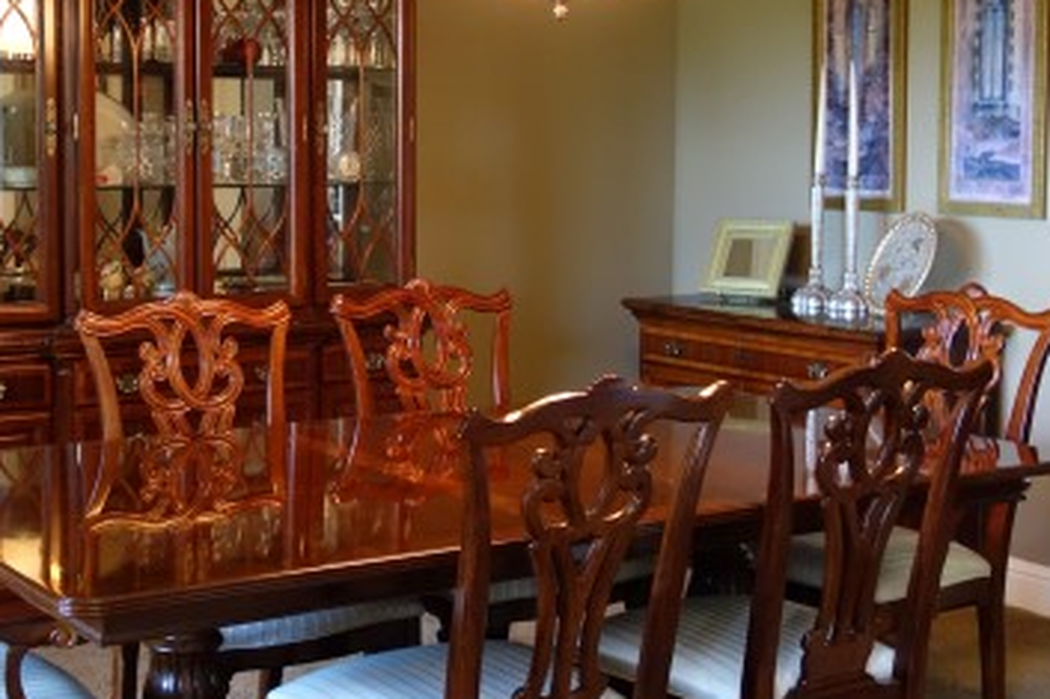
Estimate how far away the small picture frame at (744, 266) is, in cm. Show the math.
Opposite edges: (711, 261), (788, 261)
True size ~ 25.3 cm
Size in the image = 788 - 711 = 77 px
Focal length ~ 1780 px
Depth = focal length * true size / size in the image = 1780 * 25.3 / 77 = 584.9 cm
